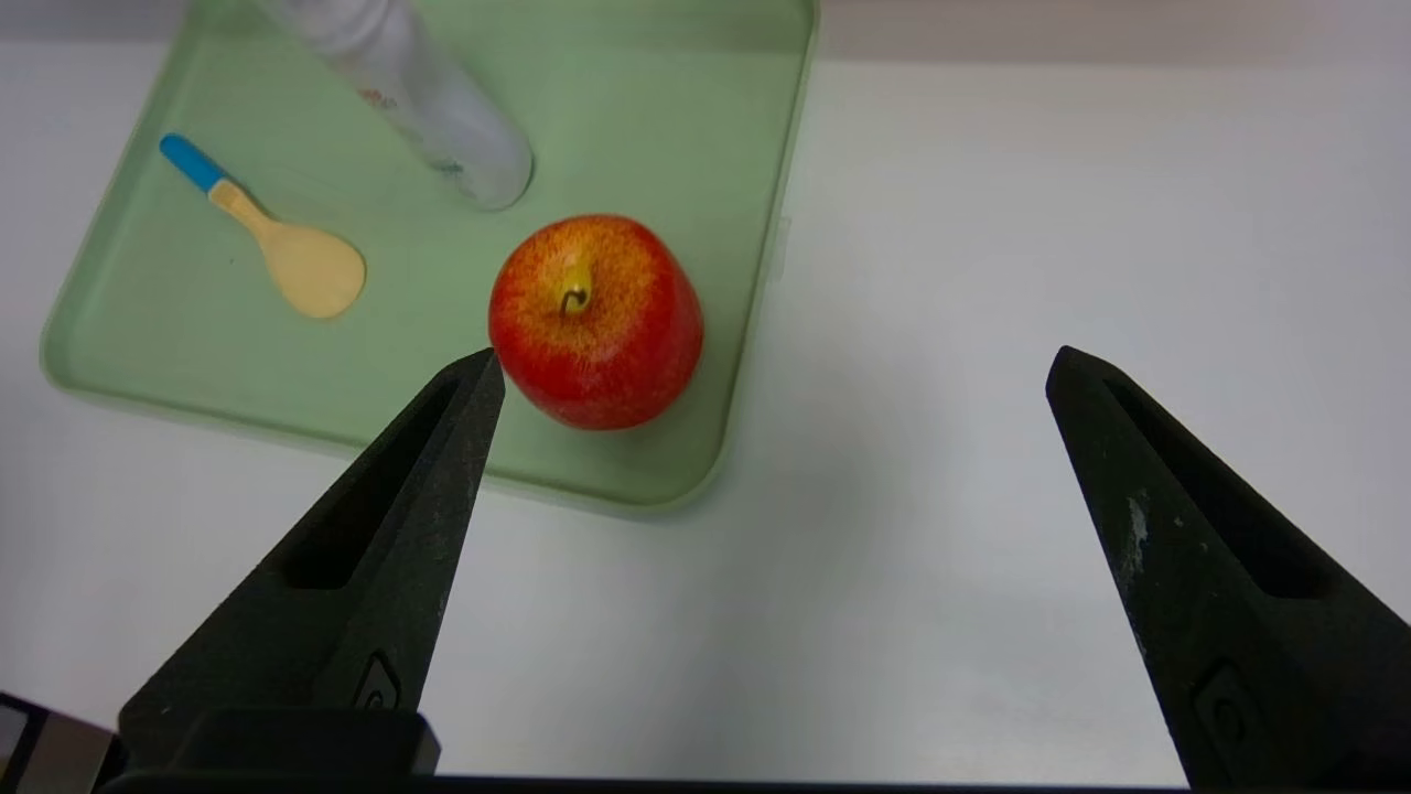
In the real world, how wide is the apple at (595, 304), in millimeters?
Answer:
71
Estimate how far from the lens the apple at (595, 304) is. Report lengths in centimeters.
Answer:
25
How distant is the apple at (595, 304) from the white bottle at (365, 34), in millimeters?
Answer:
121
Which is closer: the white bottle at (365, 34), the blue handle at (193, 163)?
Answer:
white bottle
